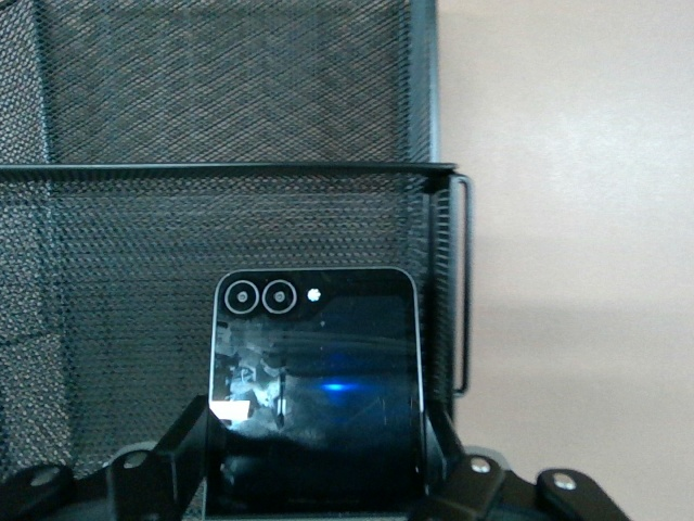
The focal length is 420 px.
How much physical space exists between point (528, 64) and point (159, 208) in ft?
0.89

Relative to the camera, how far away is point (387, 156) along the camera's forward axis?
0.943ft

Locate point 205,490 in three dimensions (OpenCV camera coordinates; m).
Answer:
(-0.048, 0.075, 0.137)

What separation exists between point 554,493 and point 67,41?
355 millimetres

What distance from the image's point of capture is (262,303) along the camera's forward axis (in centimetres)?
15.0

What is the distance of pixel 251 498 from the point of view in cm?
13.7

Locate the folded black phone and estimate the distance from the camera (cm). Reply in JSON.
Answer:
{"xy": [315, 379], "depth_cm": 14.6}

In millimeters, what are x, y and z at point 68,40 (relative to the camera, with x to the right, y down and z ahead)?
(-185, -146, 274)

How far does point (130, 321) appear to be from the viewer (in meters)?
0.29

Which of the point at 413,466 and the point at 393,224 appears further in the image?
the point at 393,224

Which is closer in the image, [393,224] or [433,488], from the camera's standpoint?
[433,488]

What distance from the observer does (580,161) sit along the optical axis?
0.29 m

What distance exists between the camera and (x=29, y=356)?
0.27m

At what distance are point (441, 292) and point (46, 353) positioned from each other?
0.887 feet

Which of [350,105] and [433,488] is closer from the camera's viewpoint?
[433,488]

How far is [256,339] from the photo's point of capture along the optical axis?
0.487 feet

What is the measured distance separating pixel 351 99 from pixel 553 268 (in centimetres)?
18.3

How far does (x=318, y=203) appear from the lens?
11.43 inches
